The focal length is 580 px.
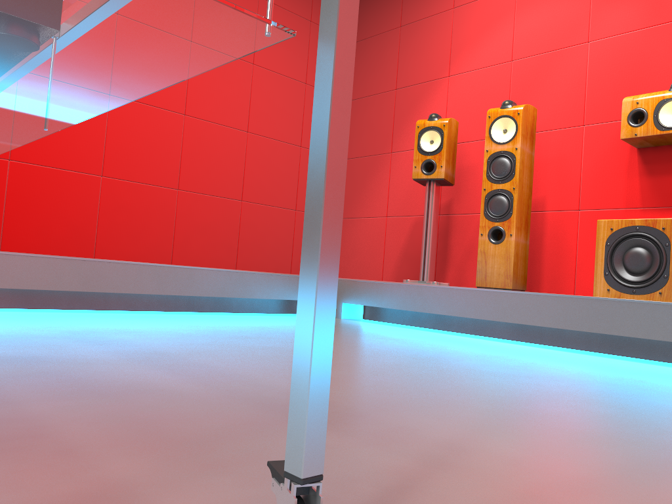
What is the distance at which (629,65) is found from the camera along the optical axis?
3.25 metres

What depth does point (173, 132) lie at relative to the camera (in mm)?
3799

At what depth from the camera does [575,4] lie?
11.5 ft

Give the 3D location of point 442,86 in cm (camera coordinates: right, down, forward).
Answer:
(77, -120, 420)

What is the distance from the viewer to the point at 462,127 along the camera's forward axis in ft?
13.3

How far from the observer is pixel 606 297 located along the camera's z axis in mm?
2462

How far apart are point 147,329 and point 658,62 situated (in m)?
2.94

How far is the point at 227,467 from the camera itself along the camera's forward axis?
2.37 feet

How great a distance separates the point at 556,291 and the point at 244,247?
2116 mm

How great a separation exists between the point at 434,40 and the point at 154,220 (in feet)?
7.85

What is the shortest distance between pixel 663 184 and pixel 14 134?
10.0 ft

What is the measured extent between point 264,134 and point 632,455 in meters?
3.71

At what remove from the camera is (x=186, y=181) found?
387 cm

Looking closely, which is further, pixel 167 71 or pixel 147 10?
pixel 167 71

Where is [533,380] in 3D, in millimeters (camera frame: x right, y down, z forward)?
(562, 365, 1653)

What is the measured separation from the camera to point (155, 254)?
3729 mm

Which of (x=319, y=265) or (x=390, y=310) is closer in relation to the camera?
(x=319, y=265)

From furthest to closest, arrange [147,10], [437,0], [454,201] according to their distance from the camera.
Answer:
[437,0]
[454,201]
[147,10]

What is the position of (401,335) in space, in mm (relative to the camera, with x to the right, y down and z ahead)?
(318, 400, 2804)

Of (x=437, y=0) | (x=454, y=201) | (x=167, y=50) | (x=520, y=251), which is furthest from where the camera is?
(x=437, y=0)

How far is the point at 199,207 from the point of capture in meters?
3.94

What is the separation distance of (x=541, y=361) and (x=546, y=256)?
5.00 ft

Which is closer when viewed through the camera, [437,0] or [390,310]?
[390,310]
